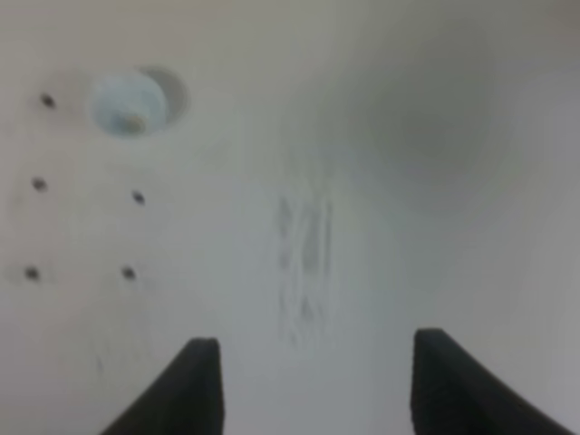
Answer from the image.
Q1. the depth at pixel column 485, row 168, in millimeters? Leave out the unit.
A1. 487

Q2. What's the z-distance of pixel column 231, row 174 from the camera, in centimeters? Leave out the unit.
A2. 46.0

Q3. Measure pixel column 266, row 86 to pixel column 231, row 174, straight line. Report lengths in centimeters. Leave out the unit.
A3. 8.6

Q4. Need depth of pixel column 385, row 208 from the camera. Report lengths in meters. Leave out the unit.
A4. 0.469

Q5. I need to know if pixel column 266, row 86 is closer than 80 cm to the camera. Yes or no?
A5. Yes

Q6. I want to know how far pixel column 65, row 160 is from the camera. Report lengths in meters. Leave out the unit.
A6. 0.447

